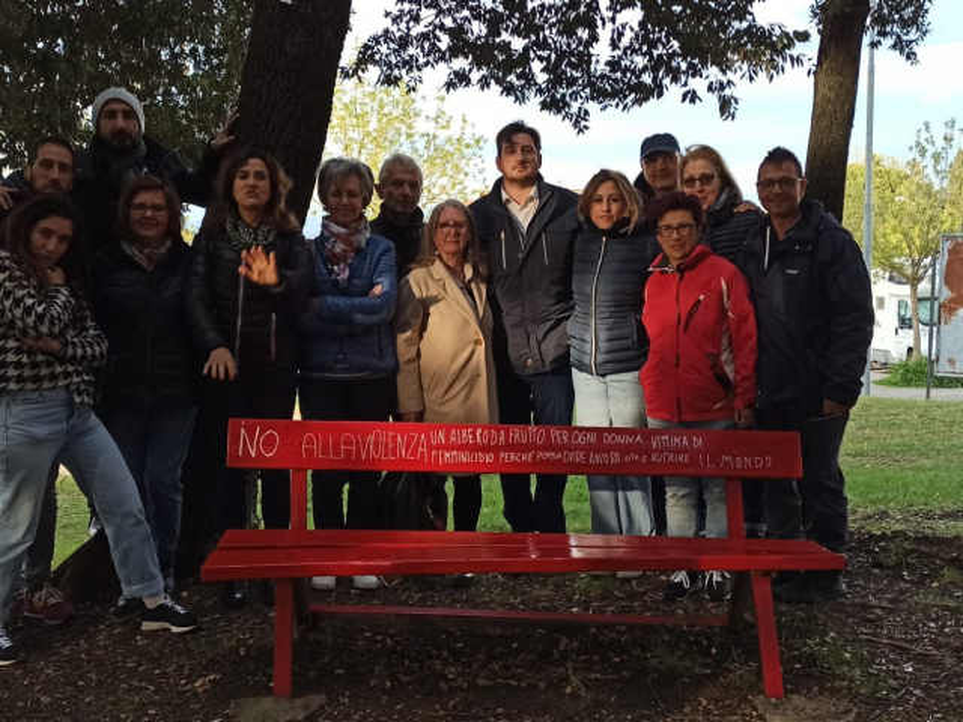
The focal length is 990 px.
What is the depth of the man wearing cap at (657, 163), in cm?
528.9
